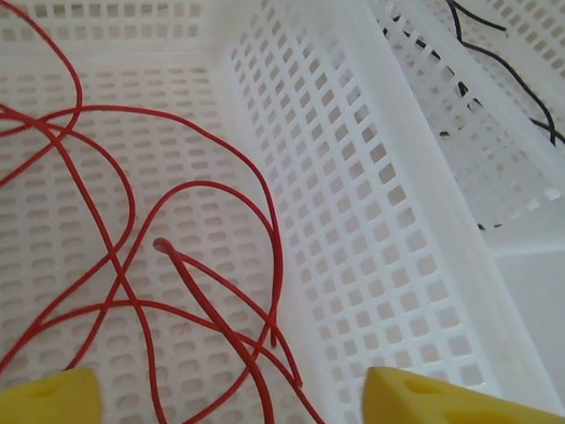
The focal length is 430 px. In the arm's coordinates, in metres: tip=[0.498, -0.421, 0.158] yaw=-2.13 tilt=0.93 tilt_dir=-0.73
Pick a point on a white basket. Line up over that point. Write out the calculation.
White basket: at (284, 66)
Where the gripper would land: (173, 419)
Gap right in the picture ~ 0.046 m
Gap up in the picture ~ 0.179 m
Picture right, in the arm's axes = (cos(yaw), sin(yaw)) = (cos(-2.13), sin(-2.13)) = (-0.531, -0.848)
Picture up, in the arm's axes = (-sin(yaw), cos(yaw)) = (0.848, -0.531)
Move = gap right * picture right + gap up * picture up = 0.046 * (-0.531, -0.848) + 0.179 * (0.848, -0.531) = (0.127, -0.134) m
Goal = tip + move = (0.498, -0.421) + (0.127, -0.134) = (0.625, -0.555) m
Distance to move = sqrt(0.127**2 + (-0.134)**2) = 0.185 m
Lined up before the move (within 0.02 m)? 0.185 >= 0.02, so no
